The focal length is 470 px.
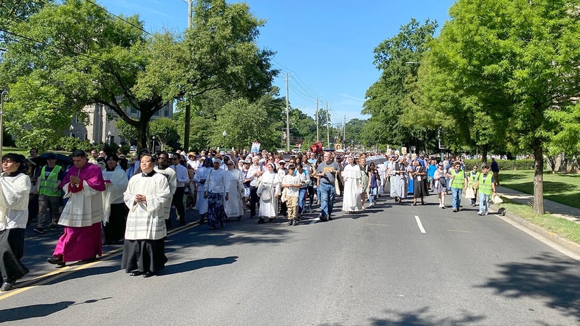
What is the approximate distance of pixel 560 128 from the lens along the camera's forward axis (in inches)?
521

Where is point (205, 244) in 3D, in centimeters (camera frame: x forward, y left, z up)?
(918, 165, -159)

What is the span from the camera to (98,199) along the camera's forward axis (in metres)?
7.46

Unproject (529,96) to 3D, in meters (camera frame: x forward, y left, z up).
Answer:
(13.20, -6.74, 1.86)

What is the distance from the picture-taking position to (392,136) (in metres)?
49.2

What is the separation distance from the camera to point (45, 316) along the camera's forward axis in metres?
4.95

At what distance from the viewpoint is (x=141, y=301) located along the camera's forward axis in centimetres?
551

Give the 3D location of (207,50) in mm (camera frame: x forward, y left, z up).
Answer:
(25172, 4418, 6050)

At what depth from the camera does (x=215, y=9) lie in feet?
86.3

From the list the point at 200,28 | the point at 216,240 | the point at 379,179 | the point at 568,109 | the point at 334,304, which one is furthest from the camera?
the point at 200,28

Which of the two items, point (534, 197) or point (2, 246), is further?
point (534, 197)

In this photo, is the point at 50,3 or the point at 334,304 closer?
the point at 334,304

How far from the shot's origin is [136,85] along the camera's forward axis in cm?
2639

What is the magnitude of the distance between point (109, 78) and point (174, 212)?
16117mm

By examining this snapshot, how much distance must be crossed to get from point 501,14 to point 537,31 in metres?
1.33

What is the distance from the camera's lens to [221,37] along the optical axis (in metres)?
25.4

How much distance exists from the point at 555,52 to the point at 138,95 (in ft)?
67.1

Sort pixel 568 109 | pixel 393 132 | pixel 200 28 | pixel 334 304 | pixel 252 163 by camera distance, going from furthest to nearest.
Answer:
pixel 393 132, pixel 200 28, pixel 252 163, pixel 568 109, pixel 334 304

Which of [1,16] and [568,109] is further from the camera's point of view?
[1,16]

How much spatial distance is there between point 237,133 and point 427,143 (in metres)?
20.8

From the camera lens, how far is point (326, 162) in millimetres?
13133

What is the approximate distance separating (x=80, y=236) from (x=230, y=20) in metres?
20.6

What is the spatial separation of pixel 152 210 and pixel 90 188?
4.73ft
